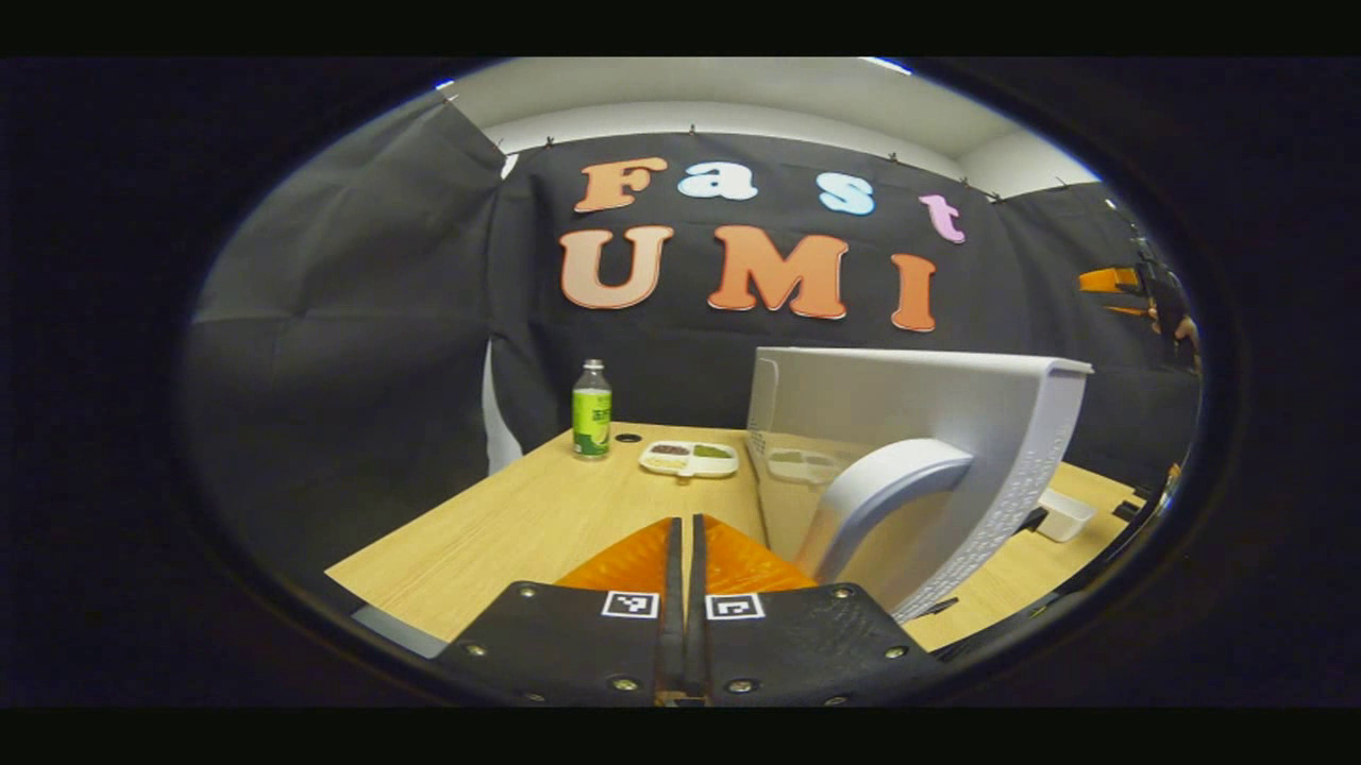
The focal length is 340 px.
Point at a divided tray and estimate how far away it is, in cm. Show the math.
Position in the image: (689, 458)
Edges: (639, 457), (739, 461)
Apparent size = √((739 - 639)² + (461 - 457)²) = 100 px
Physical size ≈ 17.8 cm
Distance from the camera = focal length · physical size / apparent size = 340 · 17.8 / 100 = 60.5 cm
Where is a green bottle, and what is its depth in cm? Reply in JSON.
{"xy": [591, 411], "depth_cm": 52.7}
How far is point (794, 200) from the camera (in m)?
0.811
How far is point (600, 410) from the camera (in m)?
0.534
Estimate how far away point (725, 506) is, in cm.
43.2
